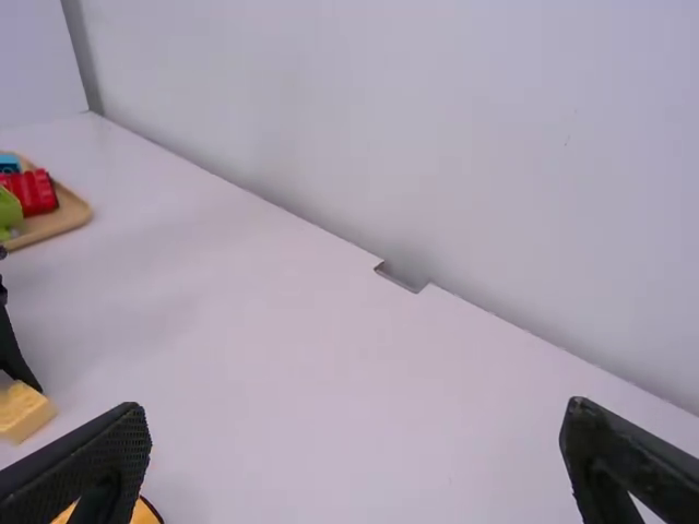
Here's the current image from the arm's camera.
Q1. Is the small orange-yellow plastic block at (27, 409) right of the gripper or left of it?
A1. left

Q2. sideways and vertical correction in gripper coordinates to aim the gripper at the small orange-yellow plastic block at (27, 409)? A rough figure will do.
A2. left by 24 centimetres; down by 16 centimetres

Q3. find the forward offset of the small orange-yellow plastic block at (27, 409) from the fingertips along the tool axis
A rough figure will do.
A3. 16 centimetres

